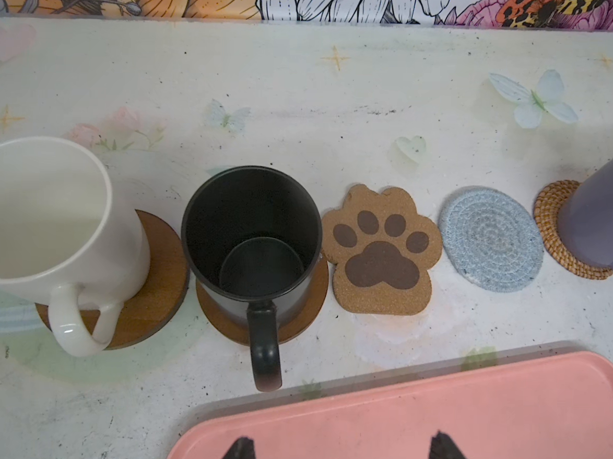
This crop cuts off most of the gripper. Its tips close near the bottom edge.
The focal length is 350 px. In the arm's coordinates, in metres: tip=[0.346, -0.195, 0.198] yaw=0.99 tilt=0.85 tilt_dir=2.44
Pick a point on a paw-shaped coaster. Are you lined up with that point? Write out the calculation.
Paw-shaped coaster: at (379, 251)
Going straight down, the gripper lands at: (311, 424)
Gap right in the picture ~ 0.057 m
Gap up in the picture ~ 0.137 m
Picture right, in the arm's axes = (cos(yaw), sin(yaw)) = (cos(0.99), sin(0.99)) = (0.549, 0.836)
Picture up, in the arm's axes = (-sin(yaw), cos(yaw)) = (-0.836, 0.549)
Move = gap right * picture right + gap up * picture up = 0.057 * (0.549, 0.836) + 0.137 * (-0.836, 0.549) = (-0.083, 0.123) m
New position = tip + move = (0.346, -0.195) + (-0.083, 0.123) = (0.263, -0.072) m
Length of the move = sqrt((-0.083)**2 + 0.123**2) = 0.148 m
Lined up (within 0.02 m)? 0.148 >= 0.02, so no
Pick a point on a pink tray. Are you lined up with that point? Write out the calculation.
Pink tray: at (560, 415)
Going straight down, the gripper lands at: (311, 424)
Gap right in the picture ~ 0.211 m
Gap up in the picture ~ 0.005 m
Picture right, in the arm's axes = (cos(yaw), sin(yaw)) = (cos(0.99), sin(0.99)) = (0.549, 0.836)
Picture up, in the arm's axes = (-sin(yaw), cos(yaw)) = (-0.836, 0.549)
Move = gap right * picture right + gap up * picture up = 0.211 * (0.549, 0.836) + 0.005 * (-0.836, 0.549) = (0.112, 0.179) m
New position = tip + move = (0.346, -0.195) + (0.112, 0.179) = (0.458, -0.016) m
Length of the move = sqrt(0.112**2 + 0.179**2) = 0.211 m
Lined up (within 0.02 m)? 0.211 >= 0.02, so no
